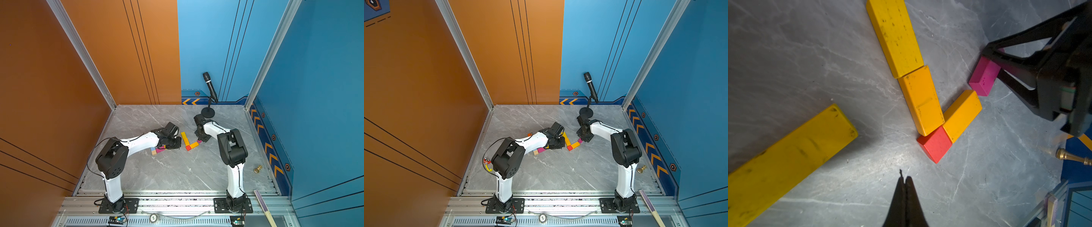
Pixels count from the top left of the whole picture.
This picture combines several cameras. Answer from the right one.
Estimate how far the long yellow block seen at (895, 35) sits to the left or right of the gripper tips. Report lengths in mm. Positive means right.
-9
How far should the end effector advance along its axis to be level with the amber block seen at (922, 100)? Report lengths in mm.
53
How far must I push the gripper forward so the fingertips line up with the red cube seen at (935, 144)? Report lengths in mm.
47
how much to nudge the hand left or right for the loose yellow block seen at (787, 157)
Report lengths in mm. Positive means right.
-78
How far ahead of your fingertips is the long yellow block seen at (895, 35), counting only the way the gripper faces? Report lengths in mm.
59
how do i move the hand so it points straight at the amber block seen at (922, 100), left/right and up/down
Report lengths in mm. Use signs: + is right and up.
15, 41
